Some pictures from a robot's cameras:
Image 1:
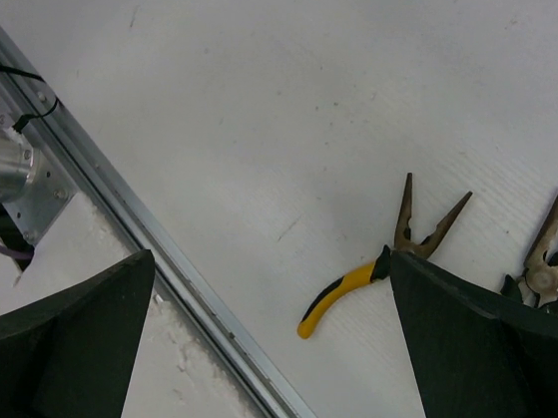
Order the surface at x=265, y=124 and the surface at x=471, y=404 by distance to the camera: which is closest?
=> The surface at x=471, y=404
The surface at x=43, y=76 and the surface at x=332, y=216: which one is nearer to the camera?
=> The surface at x=332, y=216
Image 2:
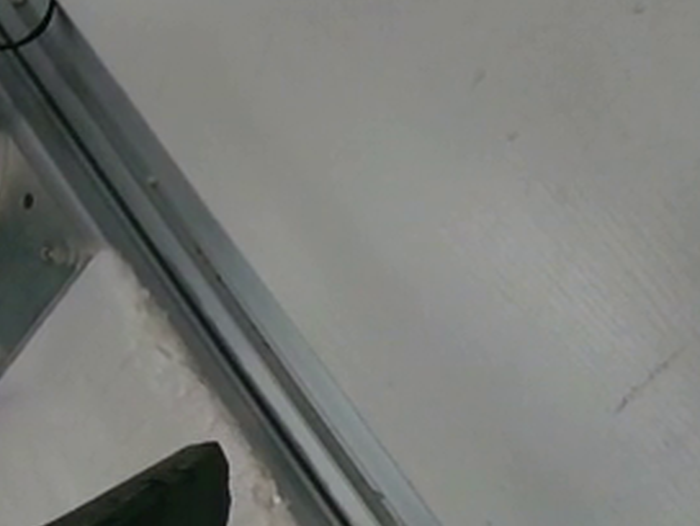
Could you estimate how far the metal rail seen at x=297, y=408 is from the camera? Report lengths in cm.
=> ~37.1 centimetres
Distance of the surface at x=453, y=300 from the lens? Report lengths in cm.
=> ~33.6 centimetres
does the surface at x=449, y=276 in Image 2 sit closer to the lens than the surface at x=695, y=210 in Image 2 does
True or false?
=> False
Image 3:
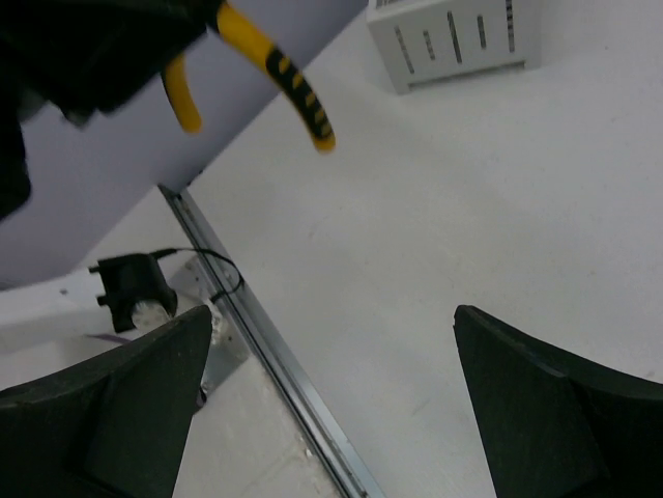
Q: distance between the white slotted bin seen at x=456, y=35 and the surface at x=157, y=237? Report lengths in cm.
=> ~53.9 centimetres
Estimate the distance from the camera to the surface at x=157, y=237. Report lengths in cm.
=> ~68.3 centimetres
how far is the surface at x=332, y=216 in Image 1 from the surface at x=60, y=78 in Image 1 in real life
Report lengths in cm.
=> ~33.6 centimetres
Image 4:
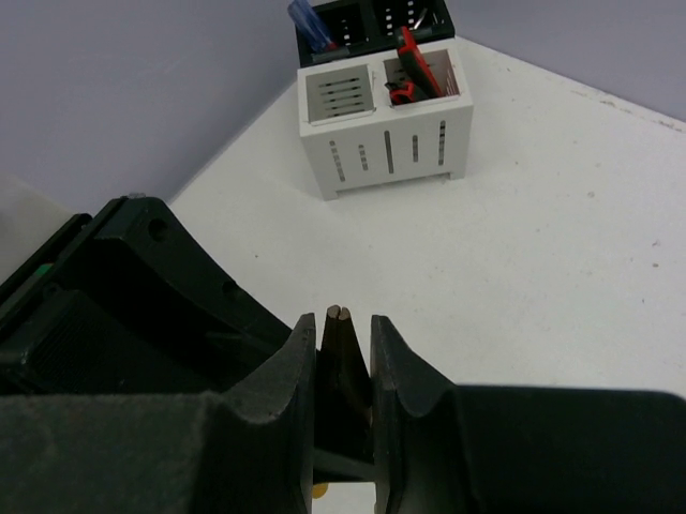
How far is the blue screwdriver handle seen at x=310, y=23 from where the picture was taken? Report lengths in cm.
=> ~51.2 centimetres
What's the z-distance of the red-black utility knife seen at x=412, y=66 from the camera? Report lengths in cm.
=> ~44.2 centimetres
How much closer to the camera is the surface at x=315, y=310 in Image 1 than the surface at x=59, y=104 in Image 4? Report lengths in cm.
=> 17.5 centimetres
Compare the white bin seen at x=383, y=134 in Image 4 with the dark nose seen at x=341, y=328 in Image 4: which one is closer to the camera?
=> The dark nose
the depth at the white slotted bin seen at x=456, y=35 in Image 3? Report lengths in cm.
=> ~47.8 centimetres
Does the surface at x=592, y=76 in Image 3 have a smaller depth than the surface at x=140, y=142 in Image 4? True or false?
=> True
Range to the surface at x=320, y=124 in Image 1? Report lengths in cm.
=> ~31.4 centimetres
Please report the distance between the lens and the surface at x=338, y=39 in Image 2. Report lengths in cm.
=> ~36.9 centimetres
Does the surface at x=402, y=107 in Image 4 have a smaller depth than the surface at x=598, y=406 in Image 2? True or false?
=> False
